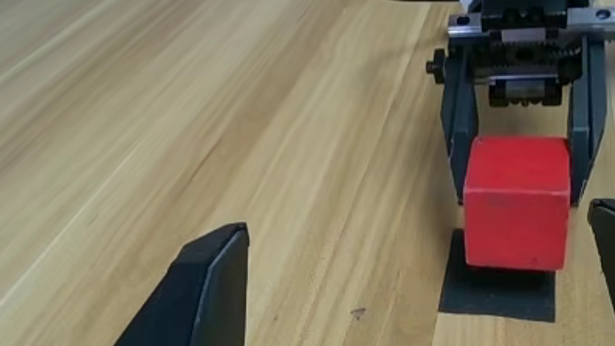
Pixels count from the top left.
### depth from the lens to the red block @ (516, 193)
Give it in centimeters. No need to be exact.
23 cm

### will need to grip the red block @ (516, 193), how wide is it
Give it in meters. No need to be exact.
0.04 m

